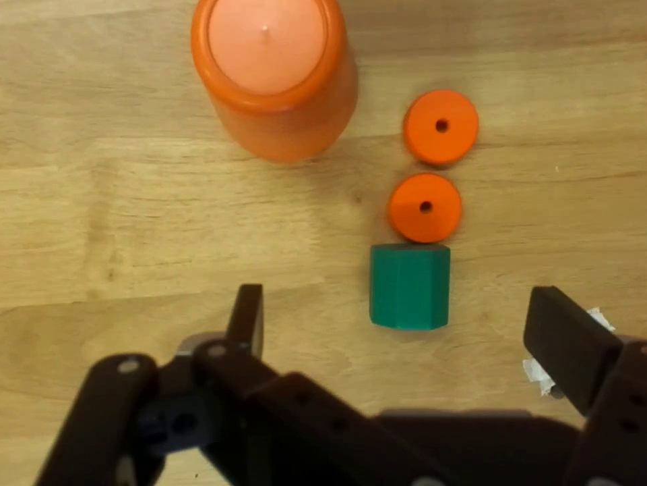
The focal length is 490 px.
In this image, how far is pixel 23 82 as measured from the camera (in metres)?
0.260

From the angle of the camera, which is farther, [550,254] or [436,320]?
[550,254]

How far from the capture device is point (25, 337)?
27.2 cm

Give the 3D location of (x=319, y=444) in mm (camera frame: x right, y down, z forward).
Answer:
(-1, 33, 80)

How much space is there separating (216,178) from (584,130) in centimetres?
19.4

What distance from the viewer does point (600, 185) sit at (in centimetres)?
26.4

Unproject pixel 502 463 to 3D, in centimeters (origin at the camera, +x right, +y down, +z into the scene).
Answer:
(3.0, 3.8, 8.6)

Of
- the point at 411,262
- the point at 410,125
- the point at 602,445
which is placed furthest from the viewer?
the point at 410,125

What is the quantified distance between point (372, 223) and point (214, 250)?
0.284ft

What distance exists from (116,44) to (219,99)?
0.117m

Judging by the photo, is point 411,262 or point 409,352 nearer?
point 411,262

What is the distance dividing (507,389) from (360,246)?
0.367ft

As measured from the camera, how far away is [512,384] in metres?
0.273

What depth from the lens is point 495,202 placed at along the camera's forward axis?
265 millimetres

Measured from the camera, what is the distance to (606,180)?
0.264 m

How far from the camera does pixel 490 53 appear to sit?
0.258m

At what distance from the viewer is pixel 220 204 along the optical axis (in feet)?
0.870

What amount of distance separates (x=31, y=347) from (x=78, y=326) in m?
0.031

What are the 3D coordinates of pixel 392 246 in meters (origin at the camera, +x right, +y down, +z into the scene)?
(0.035, 0.002, 0.253)

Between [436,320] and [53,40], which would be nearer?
[436,320]

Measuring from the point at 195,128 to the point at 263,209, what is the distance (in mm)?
56

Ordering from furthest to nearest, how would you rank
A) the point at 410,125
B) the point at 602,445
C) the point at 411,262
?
the point at 410,125
the point at 411,262
the point at 602,445

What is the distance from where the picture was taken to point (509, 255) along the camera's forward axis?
26.7 cm
